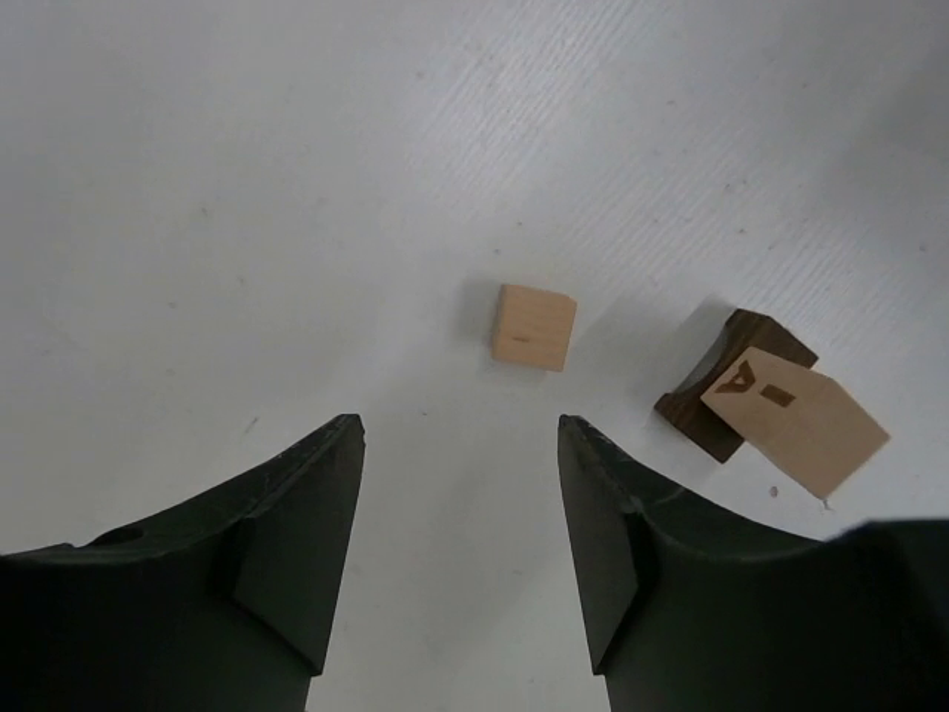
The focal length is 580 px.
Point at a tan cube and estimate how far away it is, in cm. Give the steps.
Pixel: (536, 318)
Opposite edges: (526, 364), (541, 290)
Size in the image = √((541 − 526)² + (364 − 290)²) = 76 px
Actual size ≈ 3.1 cm
Depth = focal length × actual size ÷ size in the image = 580 × 3.1 ÷ 76 = 23.7 cm
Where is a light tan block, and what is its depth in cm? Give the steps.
Pixel: (792, 411)
Opposite edges: (762, 453), (830, 379)
Size in the image = √((830 − 762)² + (453 − 379)²) = 100 px
Actual size ≈ 3.4 cm
Depth = focal length × actual size ÷ size in the image = 580 × 3.4 ÷ 100 = 19.7 cm
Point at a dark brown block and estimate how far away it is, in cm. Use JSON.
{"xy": [746, 330], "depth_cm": 24.5}
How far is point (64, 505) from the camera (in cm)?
28.0
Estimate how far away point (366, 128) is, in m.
0.25
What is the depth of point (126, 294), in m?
0.26
